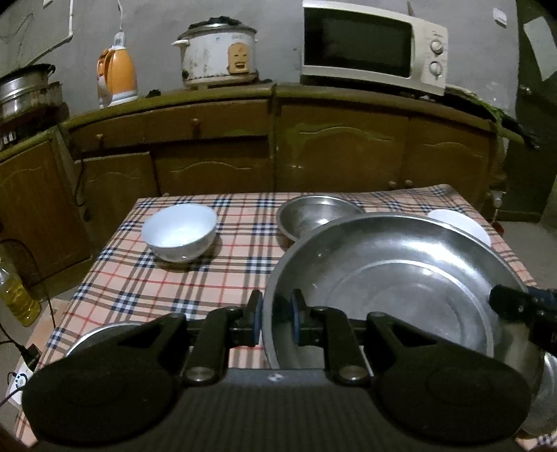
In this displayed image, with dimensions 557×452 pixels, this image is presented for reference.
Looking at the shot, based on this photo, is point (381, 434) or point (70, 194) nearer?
point (381, 434)

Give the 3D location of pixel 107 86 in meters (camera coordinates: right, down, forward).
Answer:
(-0.585, -0.521, 0.638)

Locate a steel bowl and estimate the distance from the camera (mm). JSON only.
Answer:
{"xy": [315, 213], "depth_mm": 495}

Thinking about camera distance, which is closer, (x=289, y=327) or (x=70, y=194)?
(x=289, y=327)

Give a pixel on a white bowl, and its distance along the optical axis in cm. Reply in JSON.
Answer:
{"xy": [179, 231], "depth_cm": 43.9}

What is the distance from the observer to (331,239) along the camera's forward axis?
0.21 metres

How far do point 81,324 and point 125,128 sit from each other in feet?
2.00

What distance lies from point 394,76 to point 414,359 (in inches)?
31.55

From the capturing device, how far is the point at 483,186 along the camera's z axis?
68.9 centimetres

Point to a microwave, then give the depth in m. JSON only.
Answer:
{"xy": [372, 45], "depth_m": 0.555}

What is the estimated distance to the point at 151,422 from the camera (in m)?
0.04

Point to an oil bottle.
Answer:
(15, 295)

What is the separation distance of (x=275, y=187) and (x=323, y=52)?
0.43m

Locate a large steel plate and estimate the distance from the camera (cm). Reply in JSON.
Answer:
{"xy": [393, 278], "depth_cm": 20.1}

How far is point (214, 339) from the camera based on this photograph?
0.257 ft

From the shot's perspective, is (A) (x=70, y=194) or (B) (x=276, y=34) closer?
(A) (x=70, y=194)

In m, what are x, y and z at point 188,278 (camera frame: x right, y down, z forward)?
(-0.142, 0.065, 0.393)

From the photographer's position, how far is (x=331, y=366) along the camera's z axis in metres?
0.06

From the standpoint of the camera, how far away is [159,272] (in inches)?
15.71

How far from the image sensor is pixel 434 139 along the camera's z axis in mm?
628

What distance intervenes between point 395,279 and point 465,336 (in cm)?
7.9

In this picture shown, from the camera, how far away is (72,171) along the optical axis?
0.73 meters
